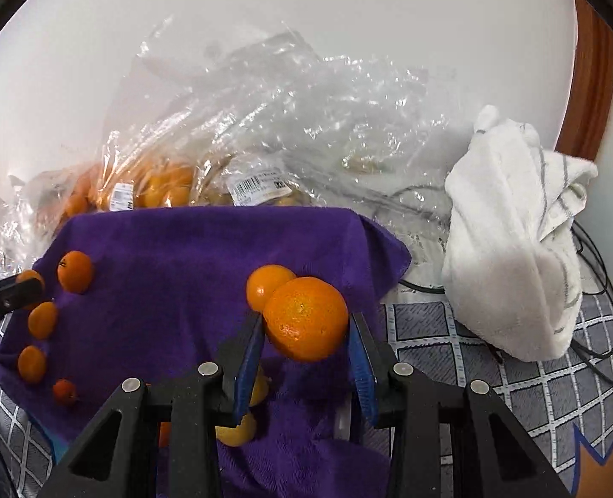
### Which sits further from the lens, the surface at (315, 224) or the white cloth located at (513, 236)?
the surface at (315, 224)

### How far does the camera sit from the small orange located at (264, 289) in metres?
roughly 0.16 metres

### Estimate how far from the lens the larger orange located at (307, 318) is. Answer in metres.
roughly 0.10 metres

